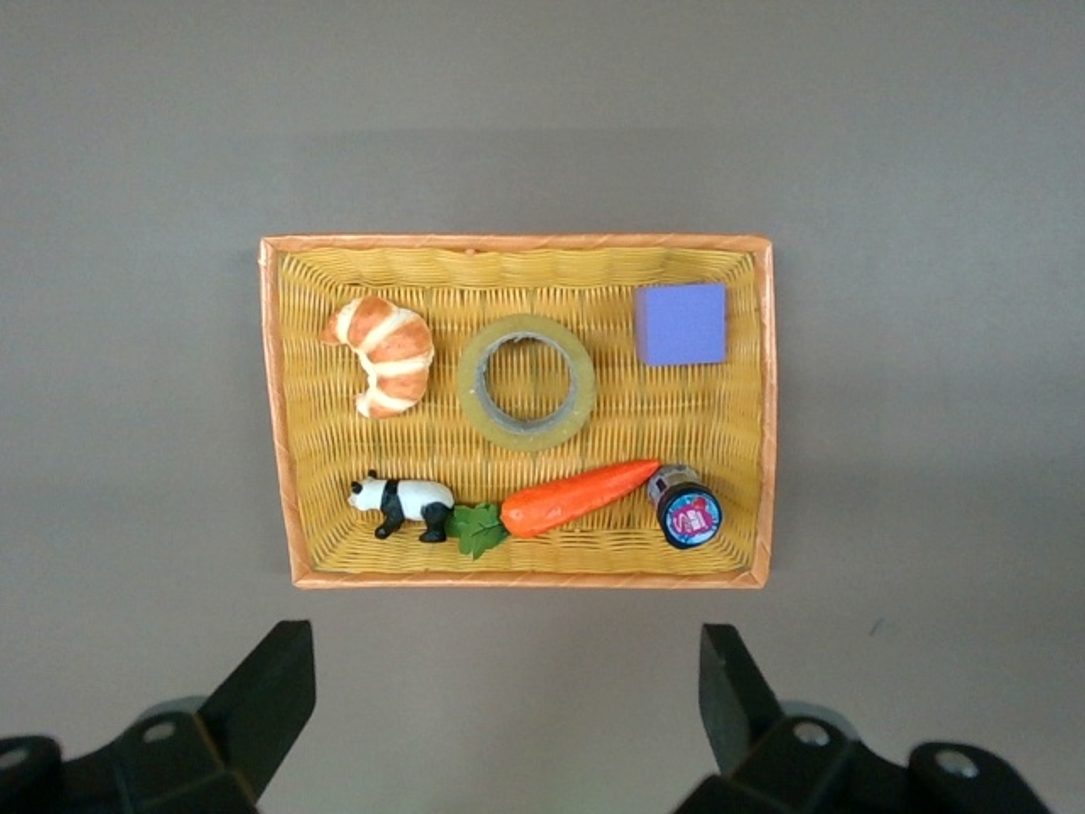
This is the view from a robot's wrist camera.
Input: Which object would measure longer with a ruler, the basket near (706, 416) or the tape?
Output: The basket
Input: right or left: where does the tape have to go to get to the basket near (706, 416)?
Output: Right
